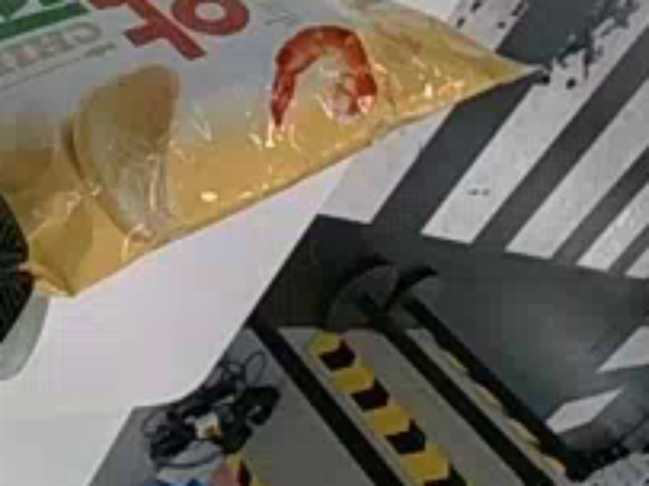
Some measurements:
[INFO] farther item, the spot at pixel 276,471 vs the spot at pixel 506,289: spot at pixel 506,289
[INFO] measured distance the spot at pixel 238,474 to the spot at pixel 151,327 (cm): 224
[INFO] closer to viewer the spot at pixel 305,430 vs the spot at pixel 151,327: spot at pixel 151,327
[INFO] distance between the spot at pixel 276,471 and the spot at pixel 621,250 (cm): 263
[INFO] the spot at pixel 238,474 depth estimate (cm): 266
